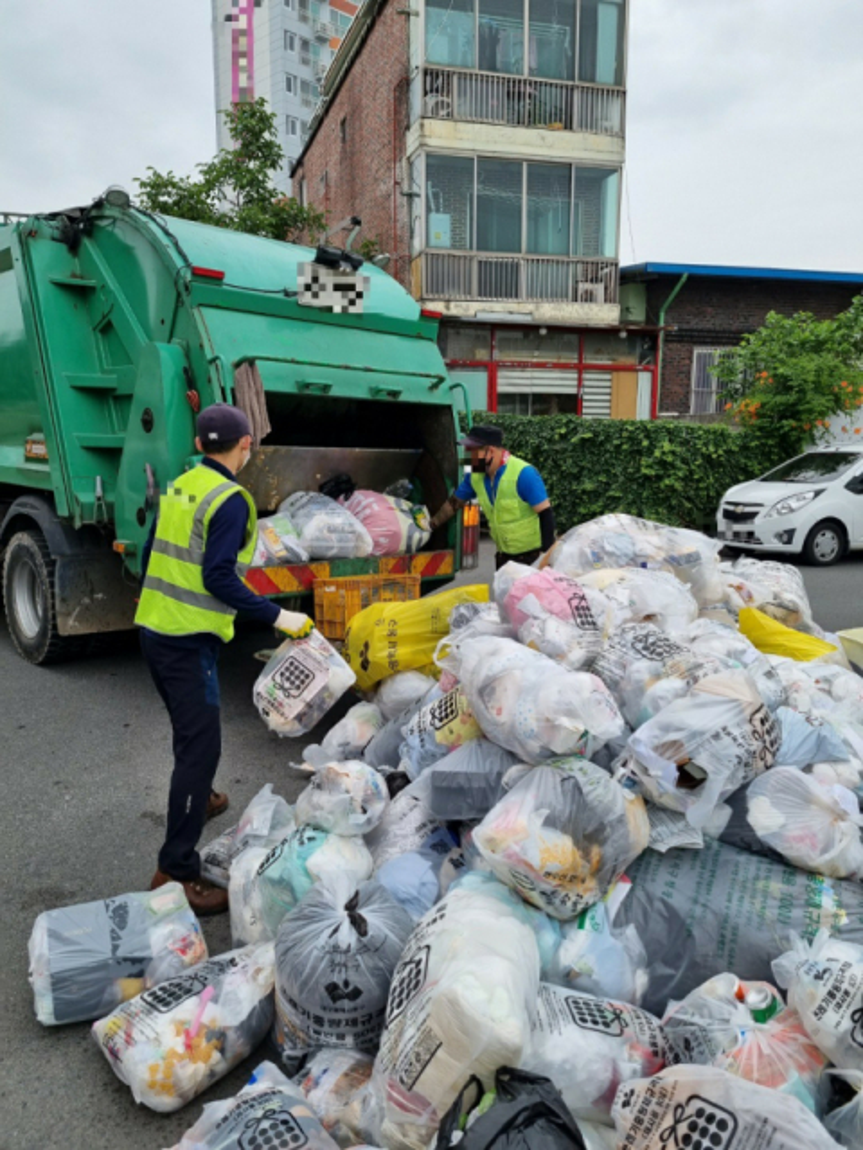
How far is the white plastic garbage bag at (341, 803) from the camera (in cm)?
267.8
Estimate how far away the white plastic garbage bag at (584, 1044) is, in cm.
173.2
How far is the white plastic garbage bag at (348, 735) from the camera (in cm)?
356.8
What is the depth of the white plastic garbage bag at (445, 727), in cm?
300.6
